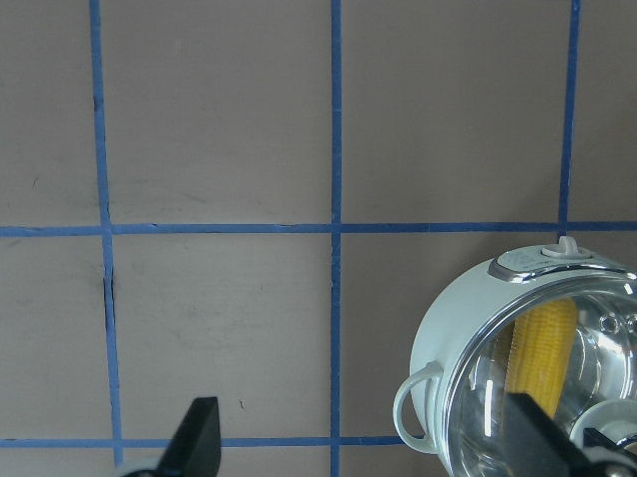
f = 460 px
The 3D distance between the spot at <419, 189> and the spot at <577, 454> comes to 389 mm.
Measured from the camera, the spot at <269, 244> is 488 mm away.
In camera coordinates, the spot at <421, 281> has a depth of 494 mm.
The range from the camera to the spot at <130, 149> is 475 mm.
